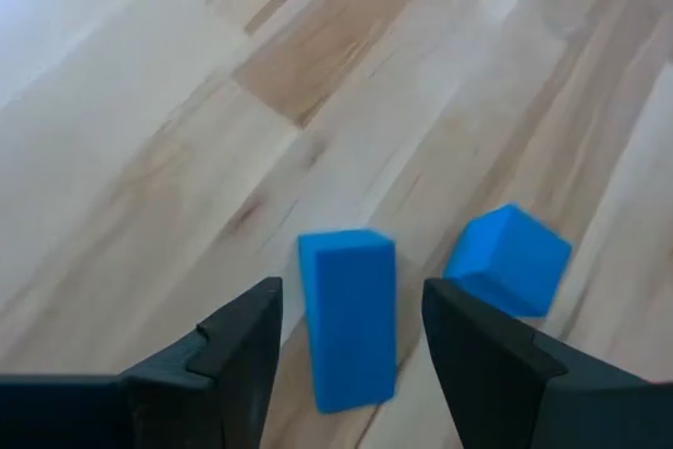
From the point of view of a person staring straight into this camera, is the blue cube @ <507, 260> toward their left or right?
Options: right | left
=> left
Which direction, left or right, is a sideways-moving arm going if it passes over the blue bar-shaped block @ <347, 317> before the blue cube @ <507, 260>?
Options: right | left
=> right
